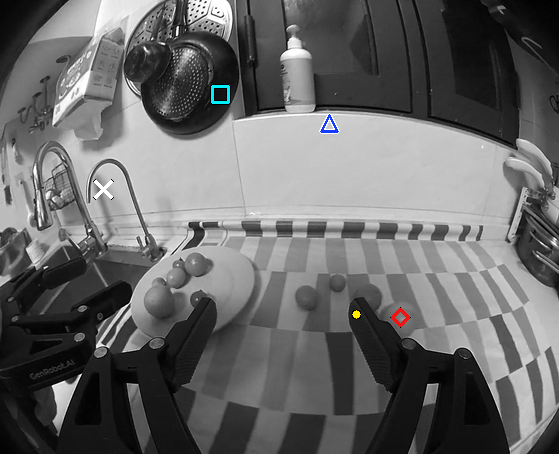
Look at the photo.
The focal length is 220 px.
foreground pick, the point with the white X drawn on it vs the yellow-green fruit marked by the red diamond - The yellow-green fruit marked by the red diamond.
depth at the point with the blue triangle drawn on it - 34.2 centimeters.
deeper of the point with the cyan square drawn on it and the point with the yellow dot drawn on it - The point with the cyan square drawn on it.
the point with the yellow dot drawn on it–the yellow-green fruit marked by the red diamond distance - 16.2 centimeters.
